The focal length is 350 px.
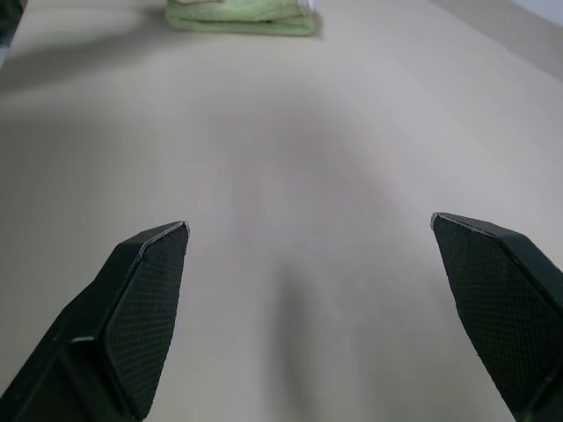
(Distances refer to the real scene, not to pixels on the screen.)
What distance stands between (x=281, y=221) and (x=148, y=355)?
13.4cm

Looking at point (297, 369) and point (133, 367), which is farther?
point (297, 369)

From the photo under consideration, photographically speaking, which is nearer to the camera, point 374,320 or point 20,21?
point 374,320

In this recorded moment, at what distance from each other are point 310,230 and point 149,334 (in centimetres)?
13.3

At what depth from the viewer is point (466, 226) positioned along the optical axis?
0.084m

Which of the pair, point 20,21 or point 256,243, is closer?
point 256,243

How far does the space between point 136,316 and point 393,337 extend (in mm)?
119

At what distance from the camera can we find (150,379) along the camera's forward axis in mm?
72

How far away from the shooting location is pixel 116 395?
0.200 ft

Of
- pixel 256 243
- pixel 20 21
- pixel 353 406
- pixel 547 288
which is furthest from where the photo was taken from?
pixel 20 21

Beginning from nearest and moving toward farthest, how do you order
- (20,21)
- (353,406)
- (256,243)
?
(353,406)
(256,243)
(20,21)

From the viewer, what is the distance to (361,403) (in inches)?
5.25

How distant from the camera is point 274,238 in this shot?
0.190 metres

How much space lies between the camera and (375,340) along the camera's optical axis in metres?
0.151

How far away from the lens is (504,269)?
0.070m

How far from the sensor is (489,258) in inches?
2.94

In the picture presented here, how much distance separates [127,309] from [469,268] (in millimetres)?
76

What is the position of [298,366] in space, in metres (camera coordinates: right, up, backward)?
(0.009, -0.066, -0.146)

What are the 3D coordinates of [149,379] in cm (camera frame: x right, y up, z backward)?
(-2.6, -3.5, -7.1)

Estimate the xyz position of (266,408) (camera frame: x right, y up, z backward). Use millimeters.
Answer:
(-4, -76, -133)

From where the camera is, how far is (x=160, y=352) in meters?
0.078

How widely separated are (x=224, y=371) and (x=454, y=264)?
0.098 meters
